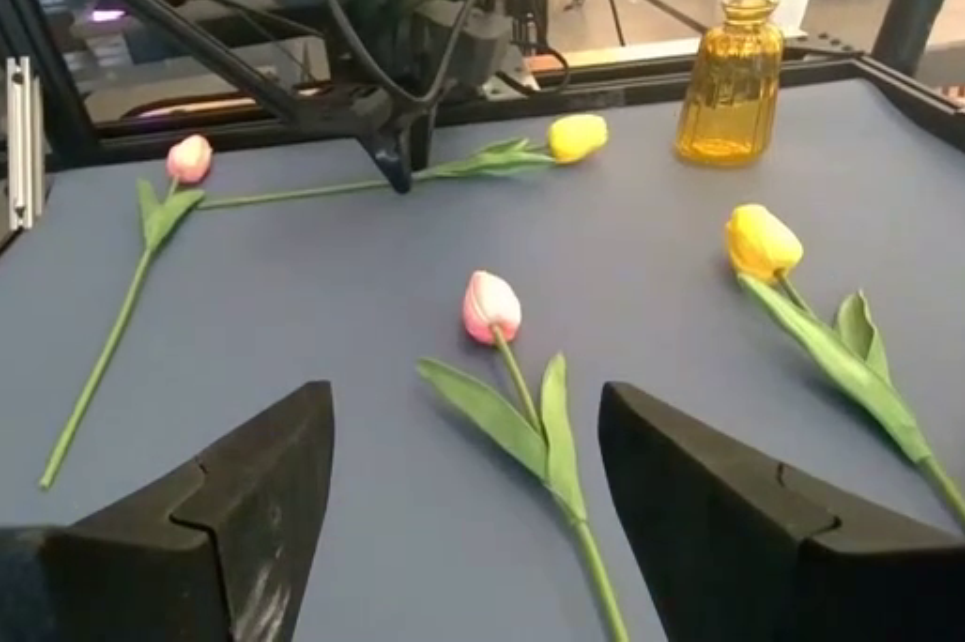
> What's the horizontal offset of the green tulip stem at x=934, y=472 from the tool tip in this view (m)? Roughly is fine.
0.20 m right
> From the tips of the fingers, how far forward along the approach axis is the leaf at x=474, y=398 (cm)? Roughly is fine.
15 cm
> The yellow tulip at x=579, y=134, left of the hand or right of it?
Right
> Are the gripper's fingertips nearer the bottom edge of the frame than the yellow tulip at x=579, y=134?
Yes
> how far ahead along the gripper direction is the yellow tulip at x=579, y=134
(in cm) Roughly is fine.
39 cm
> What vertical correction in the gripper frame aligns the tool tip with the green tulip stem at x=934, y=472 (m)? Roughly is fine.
0.09 m down
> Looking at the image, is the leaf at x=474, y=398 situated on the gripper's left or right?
Right
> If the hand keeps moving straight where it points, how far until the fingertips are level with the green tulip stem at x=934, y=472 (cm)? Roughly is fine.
11 cm
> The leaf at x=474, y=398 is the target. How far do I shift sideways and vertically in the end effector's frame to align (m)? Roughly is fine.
0.02 m right, 0.08 m down
